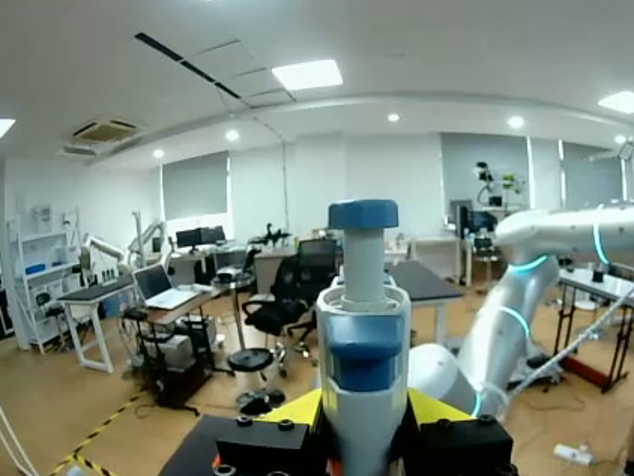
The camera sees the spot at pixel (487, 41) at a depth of 1.94 m.
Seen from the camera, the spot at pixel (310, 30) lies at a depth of 2.02 m.
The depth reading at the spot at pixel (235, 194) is 5.60 m.
